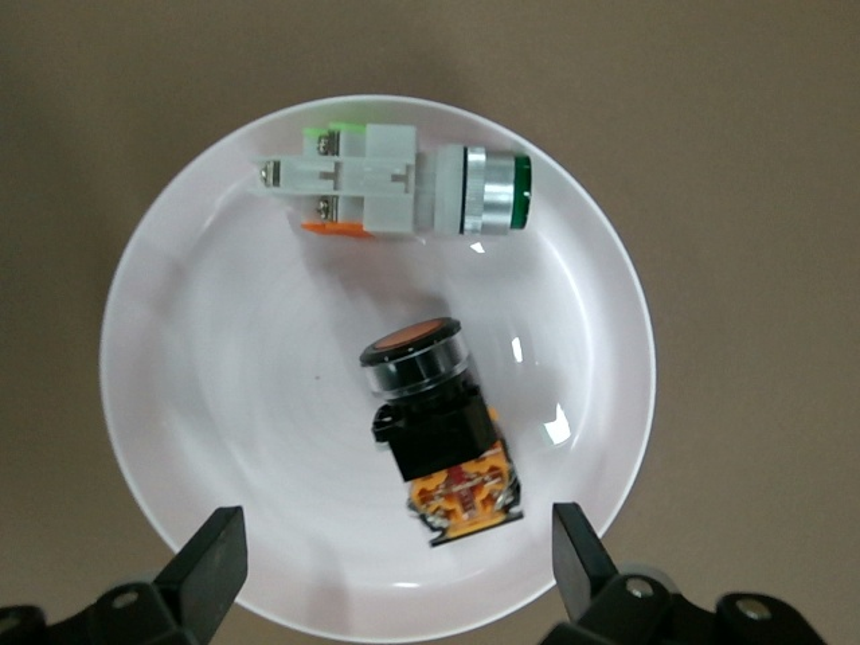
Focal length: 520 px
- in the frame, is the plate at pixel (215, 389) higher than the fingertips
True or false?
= True
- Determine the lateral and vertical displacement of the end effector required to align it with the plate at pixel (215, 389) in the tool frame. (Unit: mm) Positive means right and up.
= (-69, 33)
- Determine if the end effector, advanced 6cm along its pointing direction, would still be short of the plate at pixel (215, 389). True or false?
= False
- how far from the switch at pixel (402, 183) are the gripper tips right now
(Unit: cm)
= 10.1
